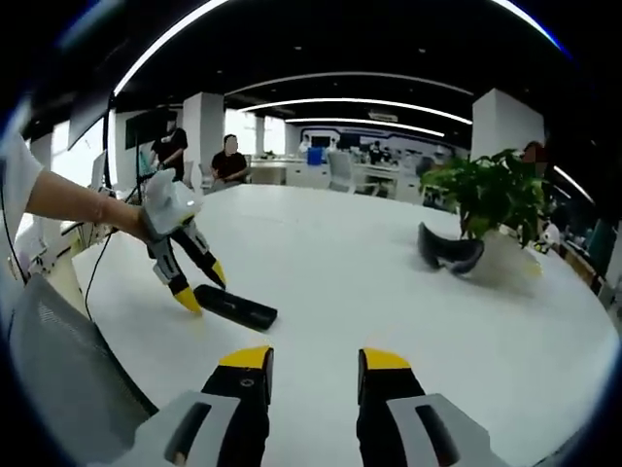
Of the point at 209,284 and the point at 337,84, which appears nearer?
the point at 209,284

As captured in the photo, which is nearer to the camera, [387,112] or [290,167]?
[290,167]

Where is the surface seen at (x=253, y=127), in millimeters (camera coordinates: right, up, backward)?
(-1629, 3312, -4811)

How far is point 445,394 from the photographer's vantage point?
0.513 ft

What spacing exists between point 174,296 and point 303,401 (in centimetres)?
21.4

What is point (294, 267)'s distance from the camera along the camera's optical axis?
40.6 cm

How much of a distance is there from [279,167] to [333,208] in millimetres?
2612

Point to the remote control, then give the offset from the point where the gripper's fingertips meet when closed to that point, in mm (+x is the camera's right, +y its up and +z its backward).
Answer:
(236, 306), offset (-119, -30, -144)

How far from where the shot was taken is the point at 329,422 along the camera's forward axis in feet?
0.482

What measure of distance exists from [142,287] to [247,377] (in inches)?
15.06

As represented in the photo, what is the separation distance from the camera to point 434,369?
0.193 meters

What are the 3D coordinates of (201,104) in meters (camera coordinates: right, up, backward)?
(-2.082, 2.698, -2.744)

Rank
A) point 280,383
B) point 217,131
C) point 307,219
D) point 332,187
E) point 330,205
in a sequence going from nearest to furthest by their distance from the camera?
point 280,383 < point 307,219 < point 330,205 < point 332,187 < point 217,131

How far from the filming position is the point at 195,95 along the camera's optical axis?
104.47 inches

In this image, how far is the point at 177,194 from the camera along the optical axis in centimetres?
21.4

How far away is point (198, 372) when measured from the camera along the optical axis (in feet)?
0.600

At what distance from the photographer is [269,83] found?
3040 mm

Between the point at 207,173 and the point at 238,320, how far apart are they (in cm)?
374.6
